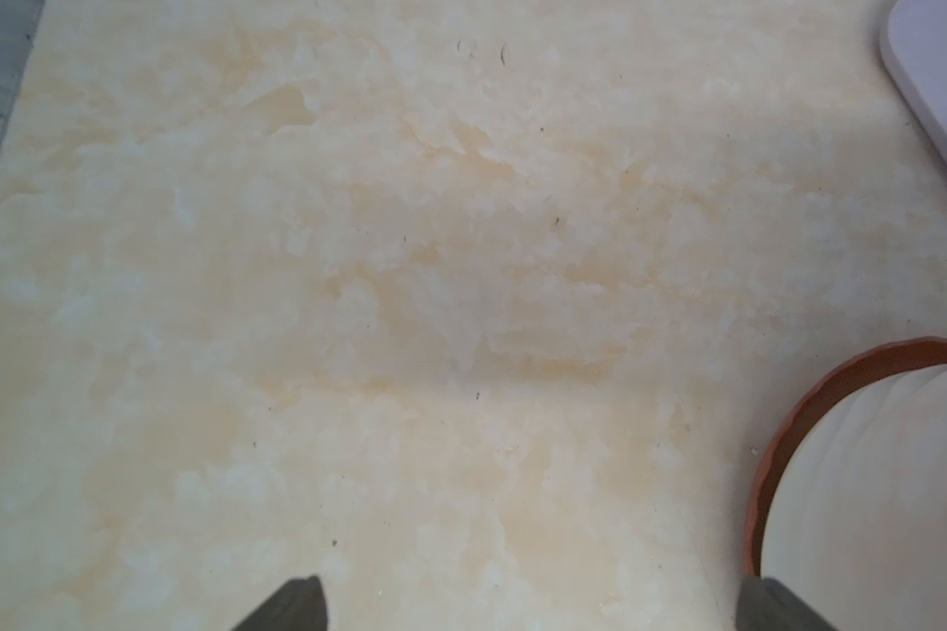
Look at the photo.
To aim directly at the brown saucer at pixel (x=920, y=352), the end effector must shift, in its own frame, down.
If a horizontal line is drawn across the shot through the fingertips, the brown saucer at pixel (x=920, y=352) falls above it.
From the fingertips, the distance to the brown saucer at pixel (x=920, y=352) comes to 244 millimeters.
